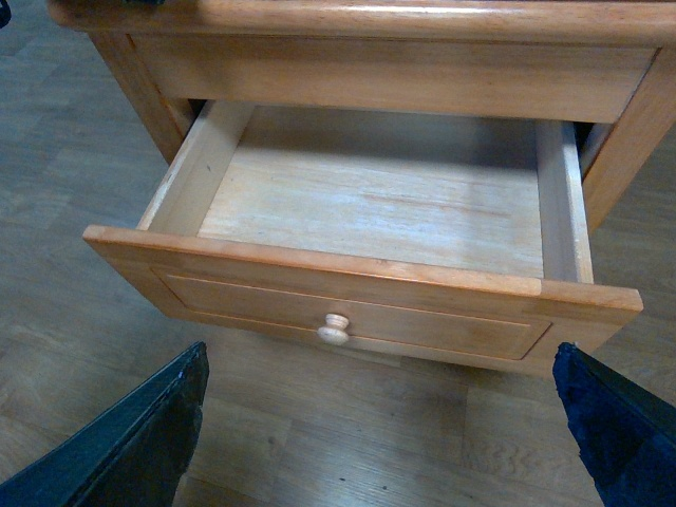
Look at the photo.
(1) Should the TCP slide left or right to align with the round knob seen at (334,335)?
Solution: left
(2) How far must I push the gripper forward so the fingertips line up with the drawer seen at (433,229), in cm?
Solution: 29.2 centimetres
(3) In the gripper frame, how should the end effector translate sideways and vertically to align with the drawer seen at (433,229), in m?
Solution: right 0.083 metres, down 0.110 metres
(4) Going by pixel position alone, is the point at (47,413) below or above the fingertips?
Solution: below
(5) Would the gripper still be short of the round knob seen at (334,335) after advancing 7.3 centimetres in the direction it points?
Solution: yes
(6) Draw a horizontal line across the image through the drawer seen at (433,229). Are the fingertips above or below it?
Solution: below
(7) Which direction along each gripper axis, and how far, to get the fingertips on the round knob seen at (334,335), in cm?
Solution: left 1.2 centimetres, down 13.6 centimetres, forward 16.7 centimetres
